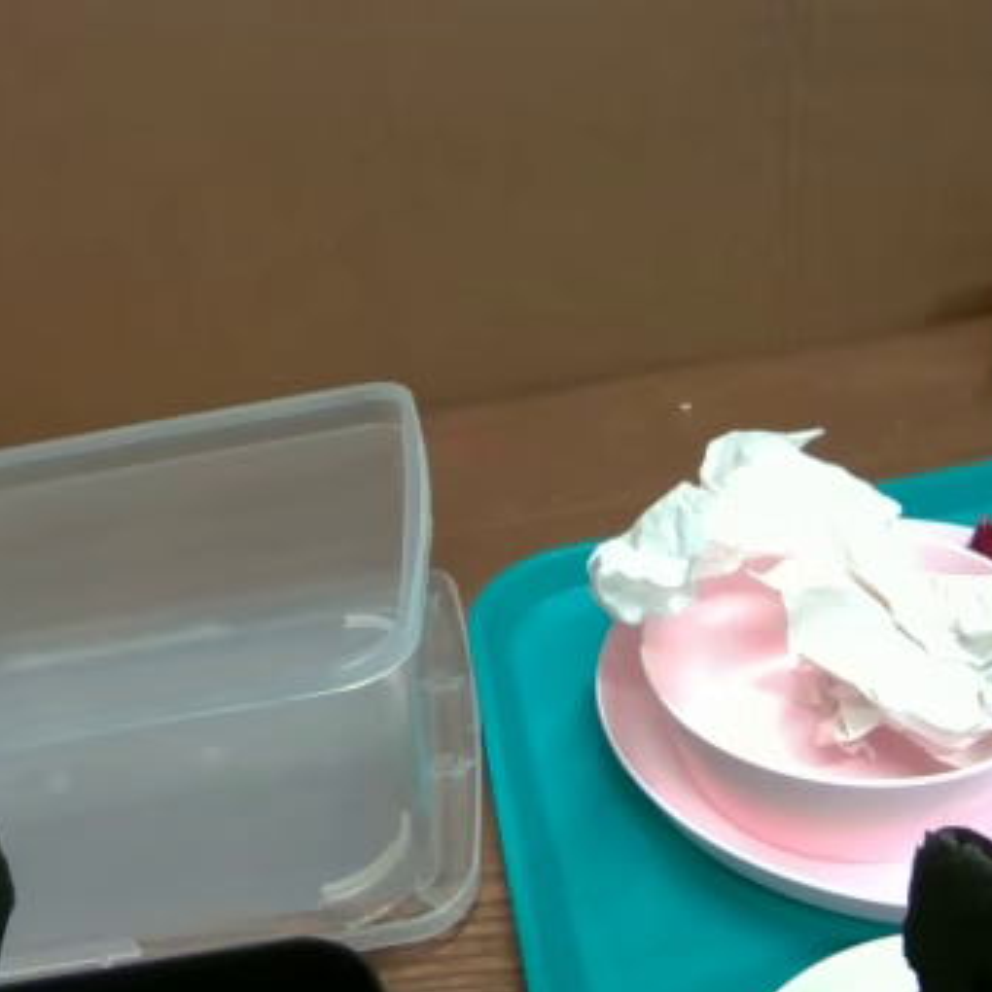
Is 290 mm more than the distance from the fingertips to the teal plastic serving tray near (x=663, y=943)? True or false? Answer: True.
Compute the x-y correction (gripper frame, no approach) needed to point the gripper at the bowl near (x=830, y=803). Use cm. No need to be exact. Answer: Right 9 cm, down 10 cm.
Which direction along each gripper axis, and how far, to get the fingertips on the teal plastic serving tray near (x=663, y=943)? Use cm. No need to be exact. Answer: Right 6 cm, down 15 cm, forward 11 cm.
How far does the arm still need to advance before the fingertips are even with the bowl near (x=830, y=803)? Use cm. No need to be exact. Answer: 11 cm.
